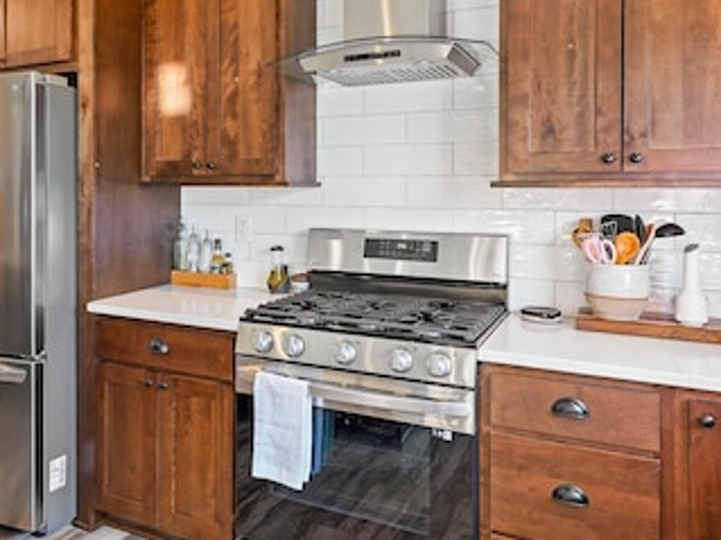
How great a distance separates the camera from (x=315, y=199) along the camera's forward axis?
9.60ft

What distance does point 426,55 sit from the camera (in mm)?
2294

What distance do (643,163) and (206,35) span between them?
1.63 meters

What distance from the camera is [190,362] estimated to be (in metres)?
2.45

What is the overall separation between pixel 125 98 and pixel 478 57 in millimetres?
1401

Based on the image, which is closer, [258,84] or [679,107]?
[679,107]

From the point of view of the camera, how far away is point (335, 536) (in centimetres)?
227

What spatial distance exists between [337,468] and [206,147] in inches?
52.0

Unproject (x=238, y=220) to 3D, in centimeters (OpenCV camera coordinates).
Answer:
(-55, -23, 307)

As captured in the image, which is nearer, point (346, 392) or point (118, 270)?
point (346, 392)

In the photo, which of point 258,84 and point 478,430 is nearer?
point 478,430

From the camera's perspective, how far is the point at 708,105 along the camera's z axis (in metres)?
2.11

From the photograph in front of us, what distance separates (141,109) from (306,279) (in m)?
1.01

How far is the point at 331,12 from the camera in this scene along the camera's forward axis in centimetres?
284

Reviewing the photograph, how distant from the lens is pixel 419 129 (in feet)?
8.96

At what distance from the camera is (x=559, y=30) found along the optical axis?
7.26ft

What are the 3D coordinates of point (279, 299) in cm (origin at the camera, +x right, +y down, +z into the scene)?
(-32, 11, 268)

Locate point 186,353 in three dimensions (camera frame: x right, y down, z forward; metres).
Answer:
(-0.63, 0.30, 2.45)

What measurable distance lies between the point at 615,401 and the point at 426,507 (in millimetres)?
602

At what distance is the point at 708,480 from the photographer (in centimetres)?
193

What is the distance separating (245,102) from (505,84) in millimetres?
967
